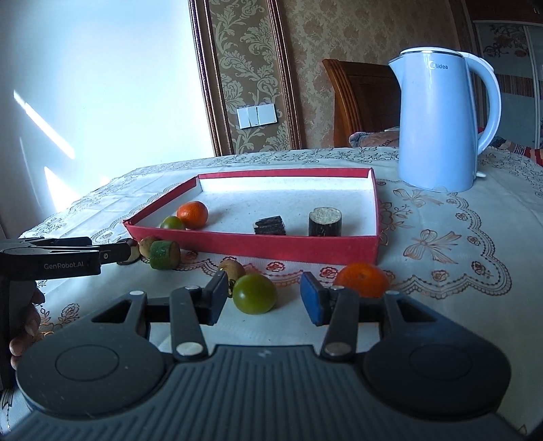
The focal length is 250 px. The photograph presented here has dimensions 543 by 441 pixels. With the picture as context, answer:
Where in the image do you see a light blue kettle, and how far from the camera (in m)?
(445, 118), 0.295 m

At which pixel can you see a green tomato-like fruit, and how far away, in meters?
(255, 293), 0.182 meters

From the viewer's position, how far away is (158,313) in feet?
0.264

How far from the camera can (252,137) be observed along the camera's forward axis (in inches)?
42.95

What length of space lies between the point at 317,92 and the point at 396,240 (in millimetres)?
1162

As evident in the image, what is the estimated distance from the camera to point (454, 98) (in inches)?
10.78

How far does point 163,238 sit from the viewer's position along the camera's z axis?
0.299 metres

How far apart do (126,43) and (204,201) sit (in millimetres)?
940

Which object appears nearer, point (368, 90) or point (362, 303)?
point (362, 303)

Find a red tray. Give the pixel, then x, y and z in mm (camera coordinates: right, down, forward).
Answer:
(257,247), at (-6, 32, 253)

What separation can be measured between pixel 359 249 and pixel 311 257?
0.155 feet

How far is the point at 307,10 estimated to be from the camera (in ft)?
3.295

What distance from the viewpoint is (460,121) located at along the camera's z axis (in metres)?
0.286

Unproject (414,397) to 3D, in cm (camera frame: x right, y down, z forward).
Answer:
(3.2, 3.8, 3.5)

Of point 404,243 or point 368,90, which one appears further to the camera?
point 368,90

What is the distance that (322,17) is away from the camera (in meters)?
1.048

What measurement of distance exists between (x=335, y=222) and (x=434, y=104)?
270mm

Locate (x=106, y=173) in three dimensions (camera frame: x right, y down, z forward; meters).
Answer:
(-0.700, -0.186, 0.964)

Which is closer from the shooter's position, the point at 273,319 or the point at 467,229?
the point at 273,319

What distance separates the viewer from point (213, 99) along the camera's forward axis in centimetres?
96.3

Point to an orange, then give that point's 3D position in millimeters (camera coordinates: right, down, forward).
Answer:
(362, 279), at (70, 46, 166)
